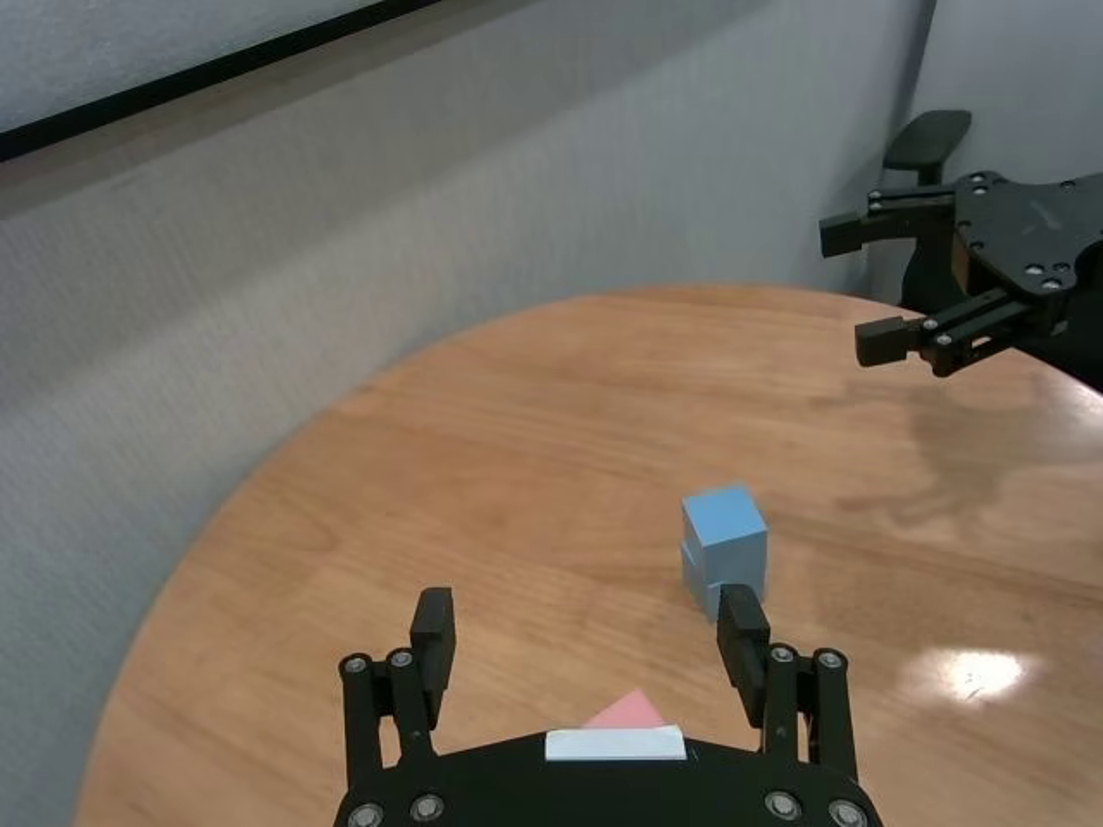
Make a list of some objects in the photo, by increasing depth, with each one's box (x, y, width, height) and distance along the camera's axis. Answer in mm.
- pink block: [583, 689, 82, 40]; 276 mm
- blue cube: [682, 486, 85, 114]; 299 mm
- black office chair: [882, 110, 221, 281]; 1047 mm

